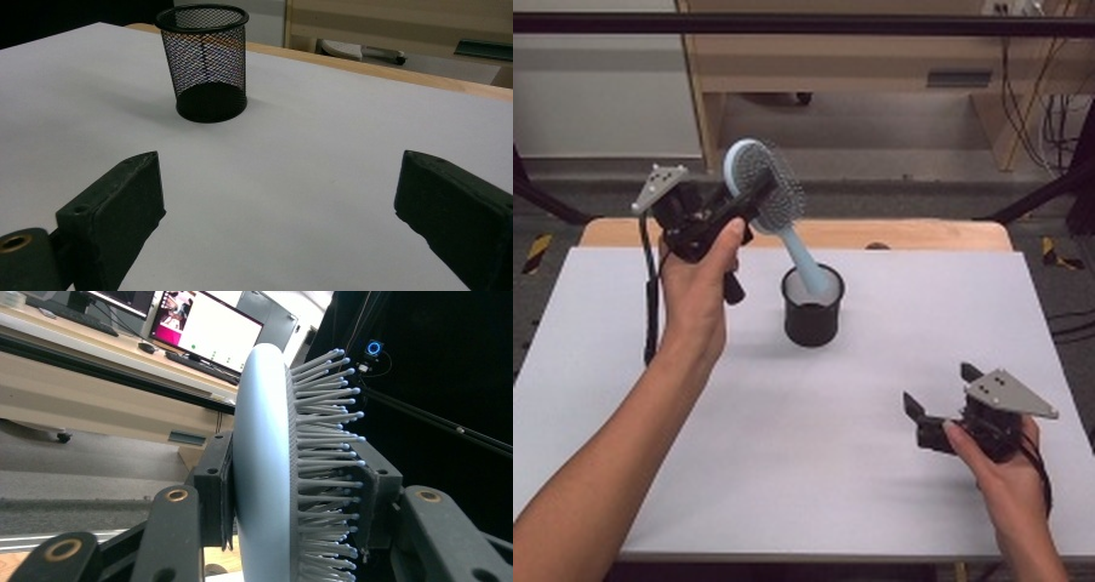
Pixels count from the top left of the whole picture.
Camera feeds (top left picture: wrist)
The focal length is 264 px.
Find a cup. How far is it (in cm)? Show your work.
Location: (204, 67)
Edges: (168, 63), (244, 63)
Span in the image = 244 - 168 = 76 px
Actual span ≈ 7.6 cm
Distance from the camera = focal length · actual span / span in the image = 264 · 7.6 / 76 = 26.4 cm
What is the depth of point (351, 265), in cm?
16.4
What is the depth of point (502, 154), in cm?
24.1
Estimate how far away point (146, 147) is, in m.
0.25
